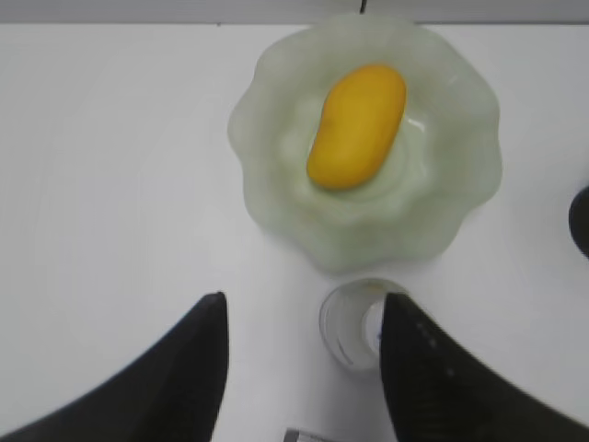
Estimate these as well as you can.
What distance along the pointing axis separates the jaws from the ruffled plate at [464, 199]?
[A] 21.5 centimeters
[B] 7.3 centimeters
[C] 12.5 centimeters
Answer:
[A] 21.5 centimeters
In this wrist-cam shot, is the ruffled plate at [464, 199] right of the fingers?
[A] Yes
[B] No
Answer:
[A] Yes
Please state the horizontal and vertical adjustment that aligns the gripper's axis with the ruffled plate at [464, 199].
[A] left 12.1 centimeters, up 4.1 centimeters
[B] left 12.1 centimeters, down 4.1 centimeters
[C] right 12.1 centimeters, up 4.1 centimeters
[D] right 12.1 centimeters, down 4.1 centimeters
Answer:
[D] right 12.1 centimeters, down 4.1 centimeters
